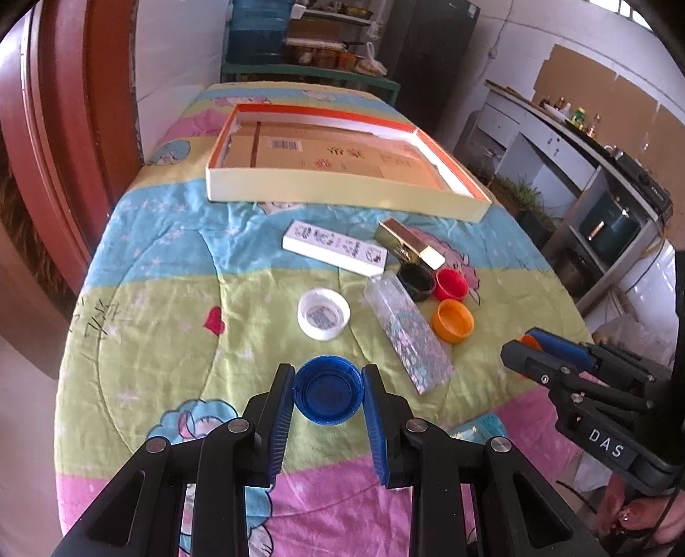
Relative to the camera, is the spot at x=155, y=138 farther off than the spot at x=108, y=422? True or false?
True.

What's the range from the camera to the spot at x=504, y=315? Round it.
8 in.

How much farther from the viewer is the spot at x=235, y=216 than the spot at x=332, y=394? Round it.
4 in.

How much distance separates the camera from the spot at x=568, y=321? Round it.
9 in.

